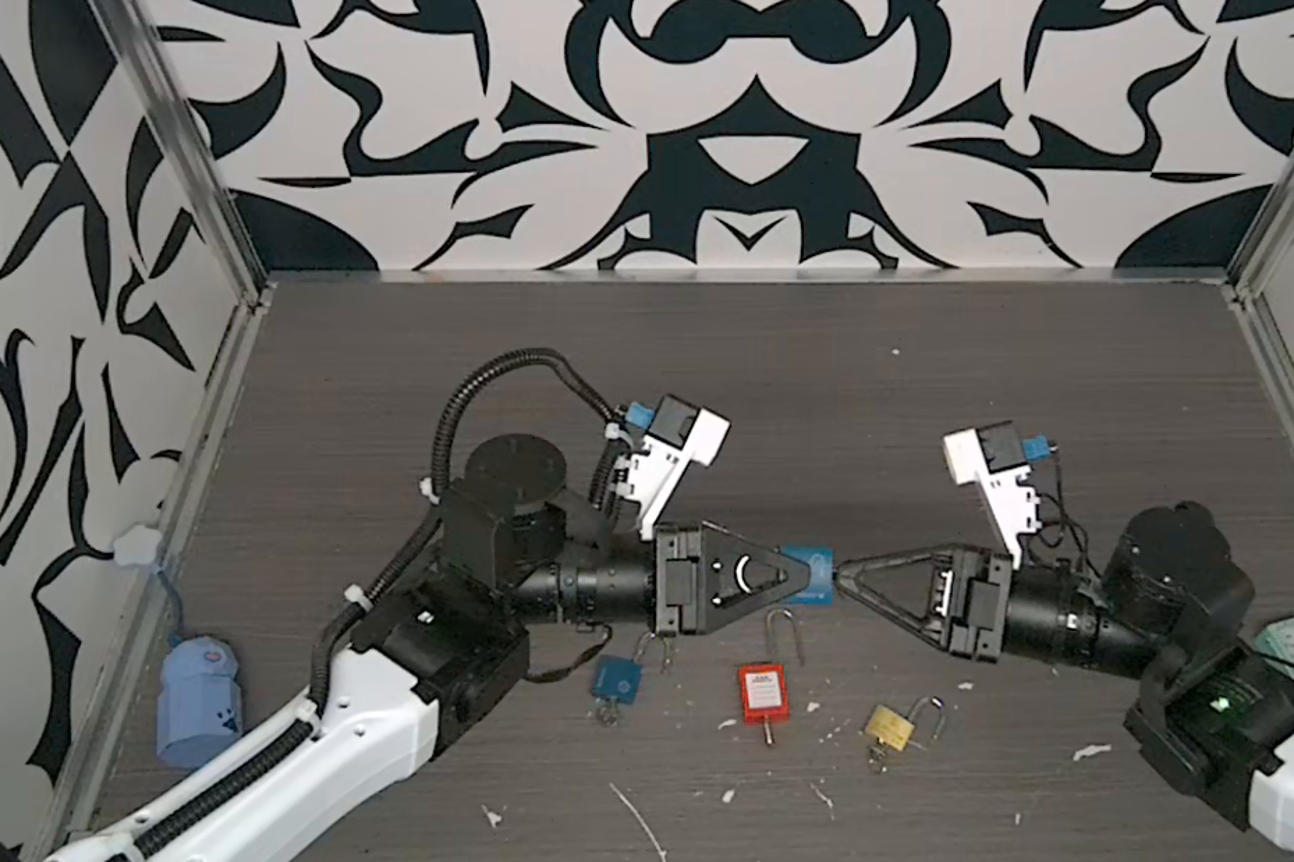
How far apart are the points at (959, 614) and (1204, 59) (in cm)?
74.1
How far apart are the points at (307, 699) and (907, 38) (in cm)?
84.0
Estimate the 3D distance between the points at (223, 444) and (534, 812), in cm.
55.4
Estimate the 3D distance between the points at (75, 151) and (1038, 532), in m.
0.88
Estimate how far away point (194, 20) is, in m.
1.02
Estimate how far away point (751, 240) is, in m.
1.26
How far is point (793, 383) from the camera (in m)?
1.27
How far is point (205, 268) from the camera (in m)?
1.21
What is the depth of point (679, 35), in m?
1.04
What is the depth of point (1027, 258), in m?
1.28
